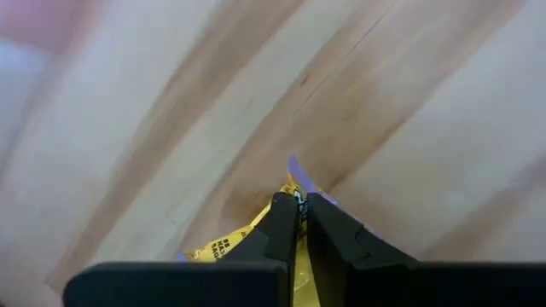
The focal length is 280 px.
Operator: So how far away from us is the surface at x=325, y=239 in this picture? I need it in cm.
Robot: 7.3 centimetres
Operator: How much distance separates the camera from the surface at x=424, y=238? I need it in cm.
Robot: 12.1 centimetres
Operator: How far back from the lens is the surface at x=20, y=139? I need it in cm.
Robot: 14.9 centimetres
Operator: Estimate the camera's range to the surface at x=455, y=135. I need it in cm.
Robot: 10.9 centimetres
Operator: What is the true 3D distance from the surface at x=455, y=135 to the surface at x=424, y=238? I need it in cm.
Robot: 4.7 centimetres
Operator: Distance of the surface at x=518, y=91 from the lens? I need it in cm.
Robot: 10.2 centimetres
